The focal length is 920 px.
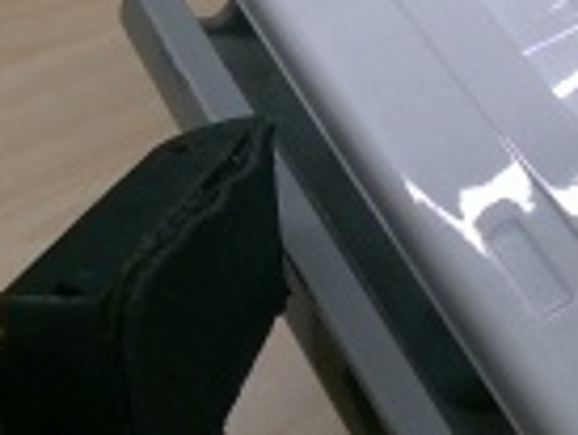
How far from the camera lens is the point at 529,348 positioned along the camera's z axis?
9.2 cm

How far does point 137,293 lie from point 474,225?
4.1cm

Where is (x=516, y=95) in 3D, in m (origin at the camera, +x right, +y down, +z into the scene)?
(0.029, -0.016, 0.117)

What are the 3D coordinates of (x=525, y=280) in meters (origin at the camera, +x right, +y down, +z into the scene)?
(0.025, 0.007, 0.095)

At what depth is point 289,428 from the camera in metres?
0.230

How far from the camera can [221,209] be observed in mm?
87

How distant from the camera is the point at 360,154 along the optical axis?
4.42 inches

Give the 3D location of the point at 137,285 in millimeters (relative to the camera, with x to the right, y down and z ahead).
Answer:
(-11, 5, 75)

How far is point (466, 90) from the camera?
0.118 m

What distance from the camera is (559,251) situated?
0.097 m

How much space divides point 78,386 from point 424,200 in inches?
1.75

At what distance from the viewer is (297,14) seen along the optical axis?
0.130m

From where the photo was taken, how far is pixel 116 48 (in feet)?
0.965

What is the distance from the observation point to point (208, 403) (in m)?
0.086
